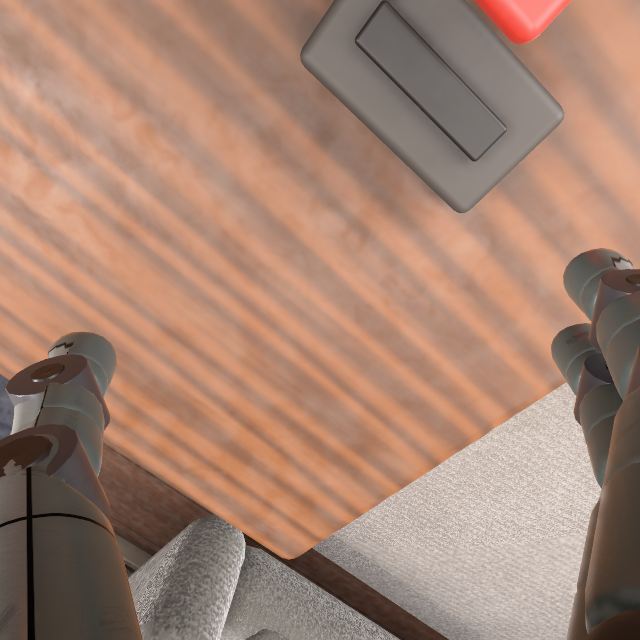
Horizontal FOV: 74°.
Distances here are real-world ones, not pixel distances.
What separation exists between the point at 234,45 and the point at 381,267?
212mm

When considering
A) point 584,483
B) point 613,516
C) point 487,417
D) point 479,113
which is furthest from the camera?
point 584,483

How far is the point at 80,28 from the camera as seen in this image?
33.5 cm

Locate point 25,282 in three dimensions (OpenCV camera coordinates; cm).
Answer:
(-31.3, -4.0, 45.4)

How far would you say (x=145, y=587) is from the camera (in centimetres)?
129.3

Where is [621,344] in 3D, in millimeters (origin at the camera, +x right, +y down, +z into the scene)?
(57, 5, 81)

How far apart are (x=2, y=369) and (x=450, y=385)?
524mm

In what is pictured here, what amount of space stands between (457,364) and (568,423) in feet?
3.70

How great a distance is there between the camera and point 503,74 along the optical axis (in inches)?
10.48

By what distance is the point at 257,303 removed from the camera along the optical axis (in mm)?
425

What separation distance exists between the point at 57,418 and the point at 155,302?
1.224 ft

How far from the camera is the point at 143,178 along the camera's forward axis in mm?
383

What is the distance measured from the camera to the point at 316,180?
1.189 feet

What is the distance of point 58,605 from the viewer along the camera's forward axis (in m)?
0.05

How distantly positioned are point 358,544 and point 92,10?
72.20 inches

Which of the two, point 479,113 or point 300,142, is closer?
point 479,113

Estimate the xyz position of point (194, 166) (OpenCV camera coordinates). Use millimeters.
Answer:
(-109, -134, 372)

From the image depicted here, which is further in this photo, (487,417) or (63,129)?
(487,417)

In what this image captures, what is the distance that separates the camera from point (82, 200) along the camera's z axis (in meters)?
0.40

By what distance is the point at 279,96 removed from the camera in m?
0.34

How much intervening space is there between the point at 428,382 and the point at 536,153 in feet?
0.75

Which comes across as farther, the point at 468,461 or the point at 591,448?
the point at 468,461

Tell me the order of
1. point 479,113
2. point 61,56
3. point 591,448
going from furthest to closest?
point 61,56 > point 479,113 > point 591,448
